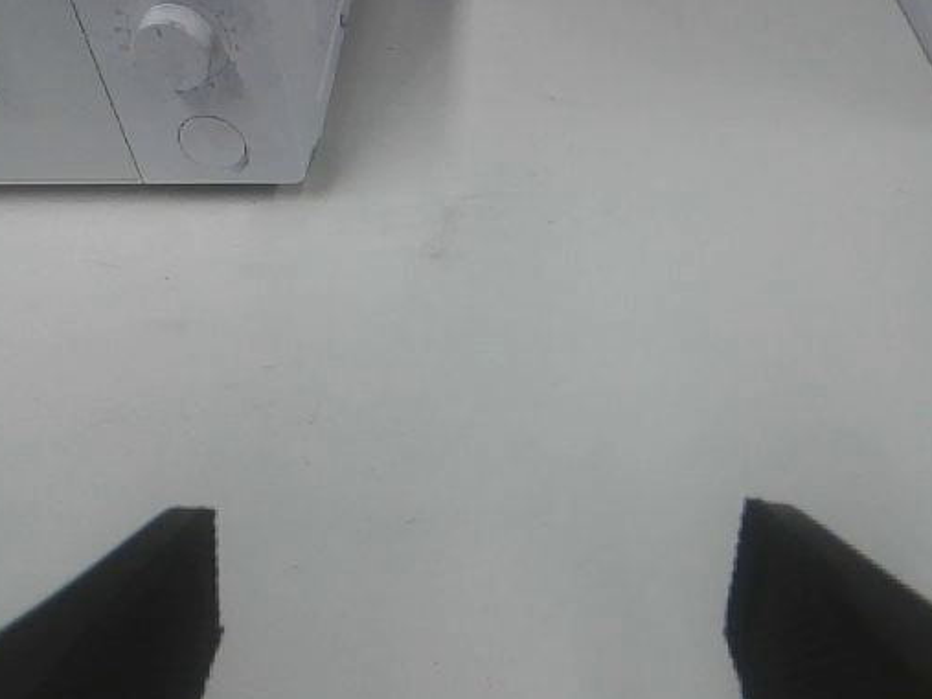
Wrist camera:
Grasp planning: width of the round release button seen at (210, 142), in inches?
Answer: Approximately 1.4 inches
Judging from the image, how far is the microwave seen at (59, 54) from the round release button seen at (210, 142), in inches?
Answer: Approximately 3.2 inches
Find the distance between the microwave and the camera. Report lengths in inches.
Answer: Approximately 18.3 inches
